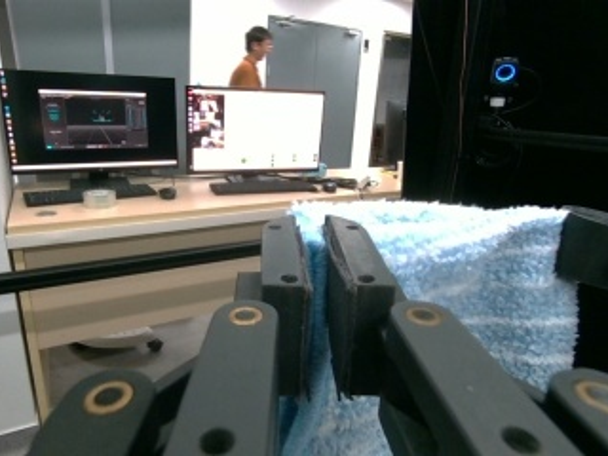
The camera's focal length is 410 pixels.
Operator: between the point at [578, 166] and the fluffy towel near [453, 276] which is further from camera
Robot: Farther: the point at [578, 166]
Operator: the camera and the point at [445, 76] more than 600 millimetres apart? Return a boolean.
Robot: true
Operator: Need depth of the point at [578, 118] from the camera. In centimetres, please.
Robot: Somewhere near 126.4 centimetres.
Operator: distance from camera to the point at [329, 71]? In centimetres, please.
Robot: Roughly 449.0 centimetres from the viewpoint.
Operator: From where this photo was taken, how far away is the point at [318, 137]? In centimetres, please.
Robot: Around 187.8 centimetres.
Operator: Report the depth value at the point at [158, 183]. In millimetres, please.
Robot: Roughly 1615 millimetres.
